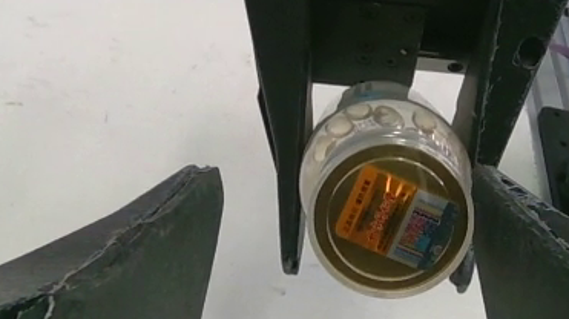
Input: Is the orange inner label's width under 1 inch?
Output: Yes
